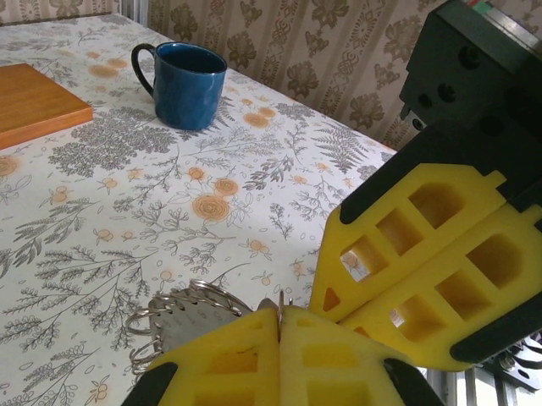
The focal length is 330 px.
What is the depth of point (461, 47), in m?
0.087
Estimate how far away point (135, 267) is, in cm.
27.8
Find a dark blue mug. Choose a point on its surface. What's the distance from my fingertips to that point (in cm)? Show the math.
Where the fingertips would meet: pixel (280, 324), depth ≈ 9.4 cm
Dark blue mug: pixel (188, 78), depth ≈ 38.4 cm
Forward = object depth - fingertip depth = 38.4 - 9.4 = 29.0 cm
Right of the fingertips ≈ -10.2 cm
Down from the fingertips ≈ -18.1 cm
Distance = sqrt(forward^2 + right^2 + down^2) = sqrt(29.0^2 + (-10.2)^2 + (-18.1)^2) = 35.7 cm
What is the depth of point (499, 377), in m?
0.309
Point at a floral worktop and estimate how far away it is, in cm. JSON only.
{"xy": [102, 212], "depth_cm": 30.8}
